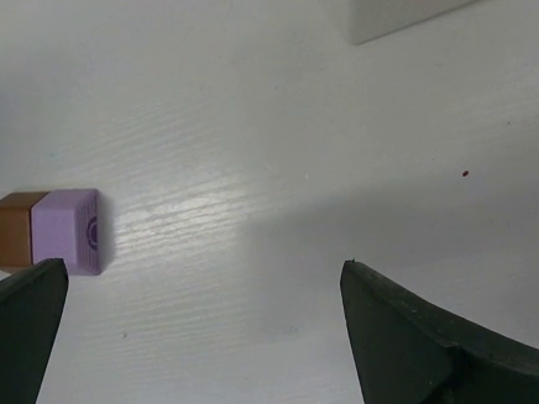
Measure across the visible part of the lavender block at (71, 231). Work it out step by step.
Actual size ≈ 3.6 cm
Opposite edges: (31, 233), (96, 231)
Size in pixels = sqrt((96 - 31)^2 + (233 - 231)^2) = 65 px
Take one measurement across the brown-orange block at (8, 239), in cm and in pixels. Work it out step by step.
Actual size ≈ 4.7 cm
Opposite edges: (2, 269), (18, 193)
Size in pixels = sqrt((18 - 2)^2 + (269 - 193)^2) = 78 px
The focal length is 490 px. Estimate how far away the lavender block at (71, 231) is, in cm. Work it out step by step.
Depth = focal length * actual size / size in pixels = 490 * 3.6 / 65 = 27.1 cm
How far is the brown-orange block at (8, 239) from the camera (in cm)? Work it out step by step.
Depth = focal length * actual size / size in pixels = 490 * 4.7 / 78 = 29.5 cm
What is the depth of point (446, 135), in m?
0.244
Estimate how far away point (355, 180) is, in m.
0.256
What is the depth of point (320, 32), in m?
0.257
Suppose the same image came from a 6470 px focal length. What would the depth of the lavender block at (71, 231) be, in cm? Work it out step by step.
Depth = focal length * actual size / size in pixels = 6470 * 3.6 / 65 = 358.3 cm
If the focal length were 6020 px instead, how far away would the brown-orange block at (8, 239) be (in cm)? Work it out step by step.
Depth = focal length * actual size / size in pixels = 6020 * 4.7 / 78 = 362.7 cm
